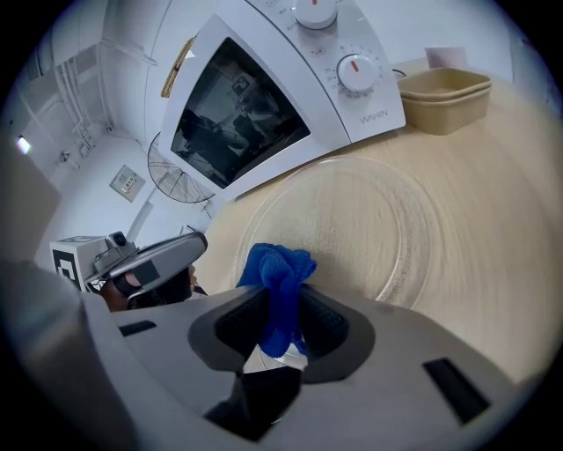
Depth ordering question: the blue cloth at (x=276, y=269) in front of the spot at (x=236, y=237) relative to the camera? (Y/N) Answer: Y
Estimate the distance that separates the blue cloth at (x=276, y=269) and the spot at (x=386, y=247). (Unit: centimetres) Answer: 9.2 centimetres
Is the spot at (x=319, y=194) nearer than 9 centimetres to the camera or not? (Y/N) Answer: N
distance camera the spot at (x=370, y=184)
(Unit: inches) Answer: 5.1 inches
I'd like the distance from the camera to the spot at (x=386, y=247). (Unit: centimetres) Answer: 9.2 centimetres
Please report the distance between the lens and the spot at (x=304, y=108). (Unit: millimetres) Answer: 133 millimetres
